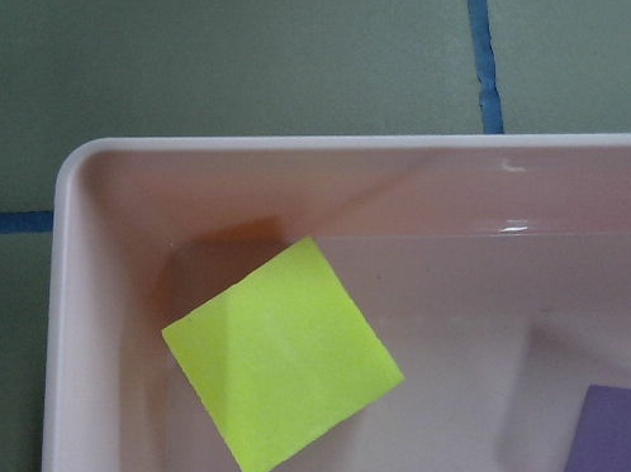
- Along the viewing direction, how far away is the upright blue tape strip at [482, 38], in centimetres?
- 29.9 cm
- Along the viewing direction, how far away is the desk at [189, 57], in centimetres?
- 29.3 cm
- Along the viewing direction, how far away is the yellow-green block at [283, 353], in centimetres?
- 20.5 cm
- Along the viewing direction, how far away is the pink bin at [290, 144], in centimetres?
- 17.6 cm
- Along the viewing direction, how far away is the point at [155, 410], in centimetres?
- 24.4 cm
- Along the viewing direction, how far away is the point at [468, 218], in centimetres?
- 25.4 cm
